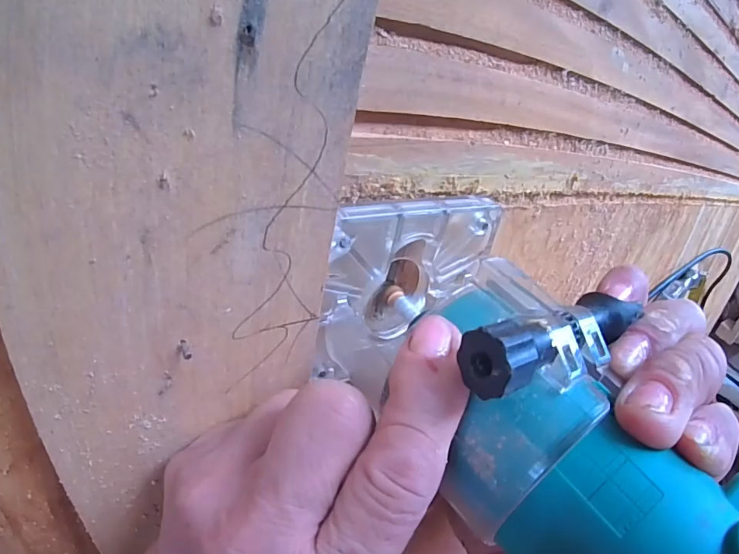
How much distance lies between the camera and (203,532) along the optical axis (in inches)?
4.45

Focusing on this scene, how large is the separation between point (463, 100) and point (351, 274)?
0.263 feet

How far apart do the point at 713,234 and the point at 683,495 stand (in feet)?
1.838

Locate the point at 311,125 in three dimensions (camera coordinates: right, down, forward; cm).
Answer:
(-1.6, -4.2, 12.5)

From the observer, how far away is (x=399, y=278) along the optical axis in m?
0.210

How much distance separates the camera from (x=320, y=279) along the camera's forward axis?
0.518 feet

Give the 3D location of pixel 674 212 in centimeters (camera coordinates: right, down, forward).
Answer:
(27.6, -6.3, 36.9)

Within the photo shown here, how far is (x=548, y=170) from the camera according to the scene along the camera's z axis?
0.228 m

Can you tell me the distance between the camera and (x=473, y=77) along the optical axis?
6.69 inches

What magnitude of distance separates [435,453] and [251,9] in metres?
0.120

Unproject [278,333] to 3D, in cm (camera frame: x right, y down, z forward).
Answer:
(-3.1, 1.9, 16.2)

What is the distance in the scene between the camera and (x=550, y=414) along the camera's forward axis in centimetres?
12.1

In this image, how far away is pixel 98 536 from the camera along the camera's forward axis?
0.524 feet

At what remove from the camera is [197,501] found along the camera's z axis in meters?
0.122

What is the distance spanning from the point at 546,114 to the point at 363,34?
122mm

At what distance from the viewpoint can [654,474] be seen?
0.336ft
